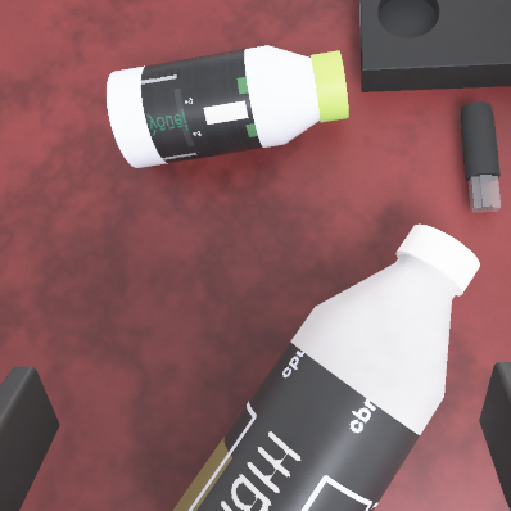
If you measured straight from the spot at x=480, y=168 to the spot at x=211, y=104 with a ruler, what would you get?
120 millimetres

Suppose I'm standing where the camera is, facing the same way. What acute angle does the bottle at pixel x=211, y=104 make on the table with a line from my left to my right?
6°

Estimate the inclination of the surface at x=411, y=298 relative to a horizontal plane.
27°

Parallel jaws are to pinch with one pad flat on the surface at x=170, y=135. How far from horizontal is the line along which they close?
35°

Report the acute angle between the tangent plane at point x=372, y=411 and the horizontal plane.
18°

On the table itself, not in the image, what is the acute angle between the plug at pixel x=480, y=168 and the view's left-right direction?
89°

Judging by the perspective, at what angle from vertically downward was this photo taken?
17°

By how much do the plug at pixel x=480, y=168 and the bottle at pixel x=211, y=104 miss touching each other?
53 millimetres

